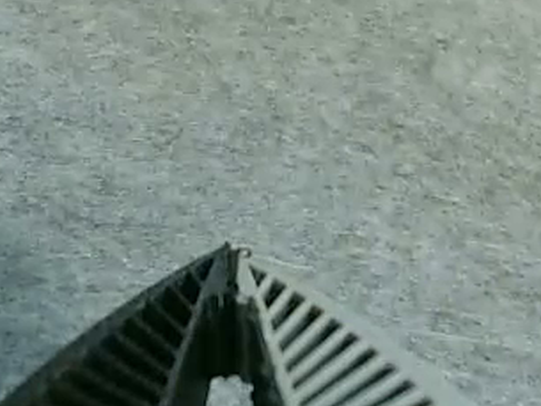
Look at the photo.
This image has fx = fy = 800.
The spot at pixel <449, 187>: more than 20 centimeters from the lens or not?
Yes

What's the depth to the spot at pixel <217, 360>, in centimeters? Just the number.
12.5

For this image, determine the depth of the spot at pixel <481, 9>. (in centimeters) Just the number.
37.0

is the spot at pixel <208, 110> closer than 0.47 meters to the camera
Yes

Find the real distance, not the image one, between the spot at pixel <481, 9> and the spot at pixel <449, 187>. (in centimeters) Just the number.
12.5

